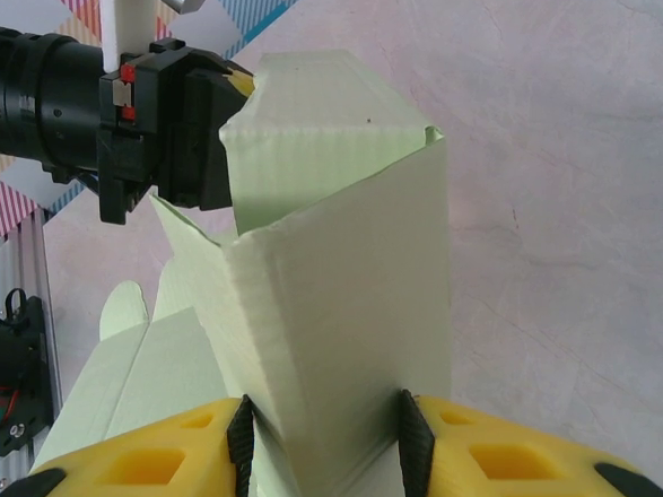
Depth reading at point (27, 433)? In centimetres, please. Just the number.
44.4
Give the range difference of point (252, 69) relative to point (333, 284). In centimetres, please. Just the number.
55.4
Estimate the distance from the camera to point (556, 93). In centimetres, please. Just the number.
38.2
